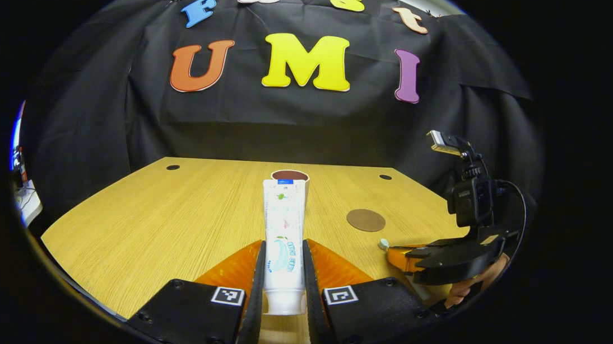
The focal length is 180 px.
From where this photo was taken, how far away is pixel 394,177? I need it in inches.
Depth: 27.0in.
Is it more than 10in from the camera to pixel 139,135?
Yep
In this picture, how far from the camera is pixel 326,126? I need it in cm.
Maybe 68.3cm.
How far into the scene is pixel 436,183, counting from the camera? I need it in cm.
Close to 76.3cm.
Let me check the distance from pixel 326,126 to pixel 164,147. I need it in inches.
Looks like 27.7in.
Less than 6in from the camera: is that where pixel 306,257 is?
Yep
